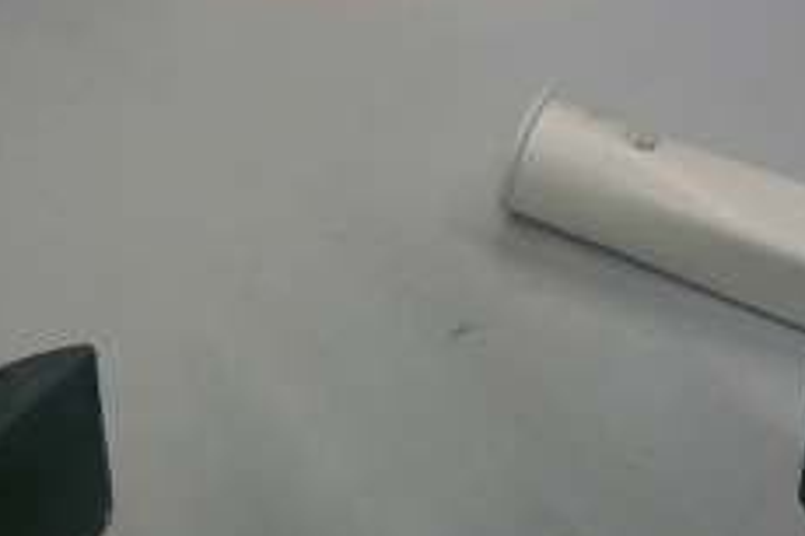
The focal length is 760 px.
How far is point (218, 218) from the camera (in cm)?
17.5
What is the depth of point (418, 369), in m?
0.151
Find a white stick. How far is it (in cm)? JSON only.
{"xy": [754, 239], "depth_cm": 13.8}
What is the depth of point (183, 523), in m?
0.137
